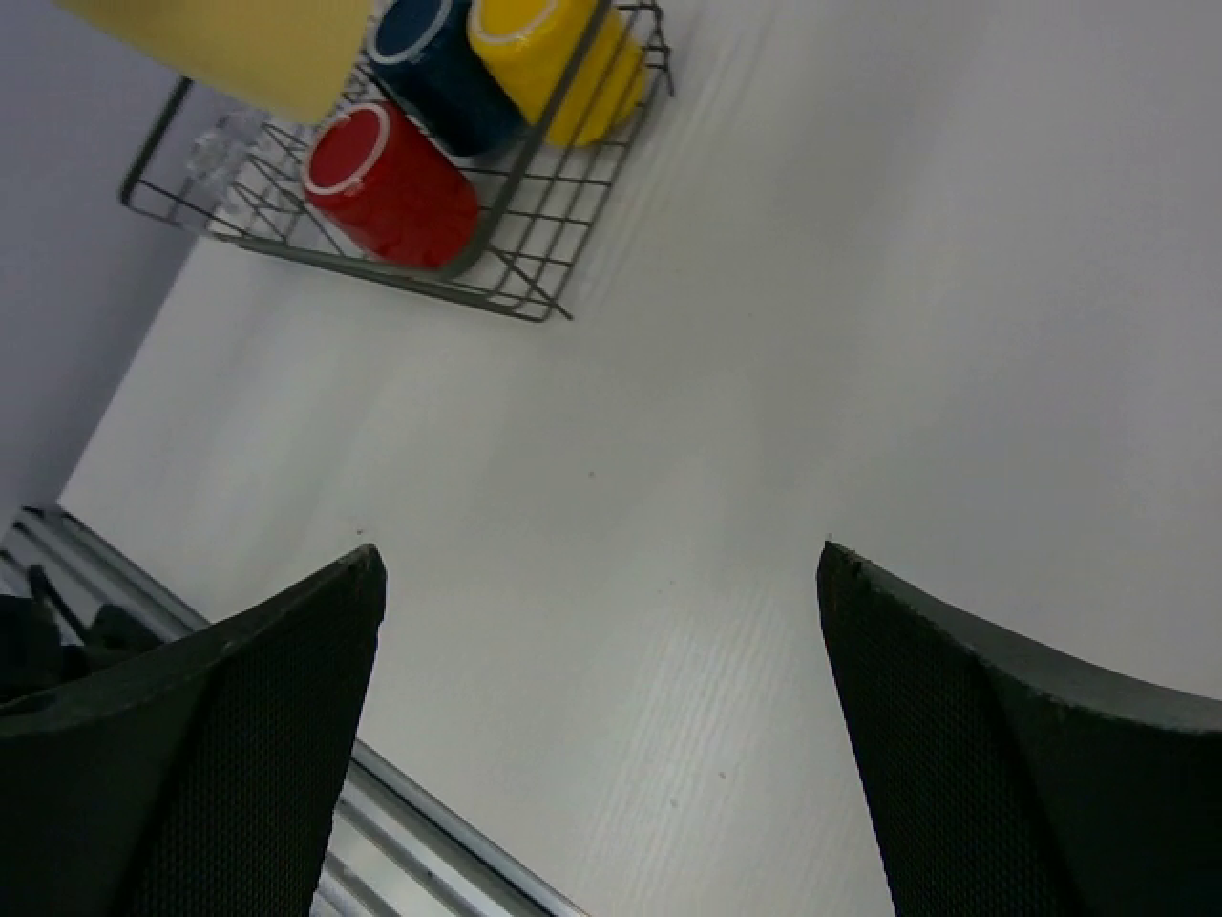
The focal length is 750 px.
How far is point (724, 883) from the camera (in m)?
0.342
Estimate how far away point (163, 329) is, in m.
0.712
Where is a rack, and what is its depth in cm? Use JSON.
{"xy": [541, 191], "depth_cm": 53.0}
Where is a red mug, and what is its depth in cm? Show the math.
Location: (375, 176)
Edge pixels: (348, 234), (434, 147)
Apparent span = √((434 − 348)² + (234 − 147)²) = 122 px
Physical span ≈ 8.0 cm
Distance = focal length × physical span ÷ apparent span = 750 × 8.0 ÷ 122 = 49.2 cm
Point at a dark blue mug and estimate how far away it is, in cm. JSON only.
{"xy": [426, 65], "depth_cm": 47.5}
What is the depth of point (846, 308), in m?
0.401
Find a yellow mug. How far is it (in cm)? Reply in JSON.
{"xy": [524, 39], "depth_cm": 42.6}
